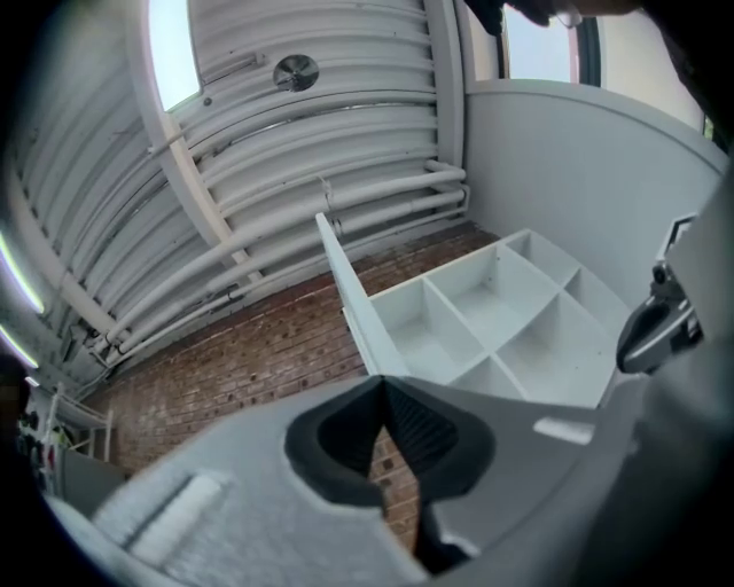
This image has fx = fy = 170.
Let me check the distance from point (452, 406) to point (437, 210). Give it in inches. Around 56.7 in
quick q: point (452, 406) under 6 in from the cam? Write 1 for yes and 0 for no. 1
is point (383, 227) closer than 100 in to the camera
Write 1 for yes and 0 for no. 1
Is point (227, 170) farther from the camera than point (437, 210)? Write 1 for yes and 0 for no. 0
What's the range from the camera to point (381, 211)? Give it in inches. Around 40.3 in
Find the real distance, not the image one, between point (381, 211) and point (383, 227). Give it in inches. Around 5.9 in
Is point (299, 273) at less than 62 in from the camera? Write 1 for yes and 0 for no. 1
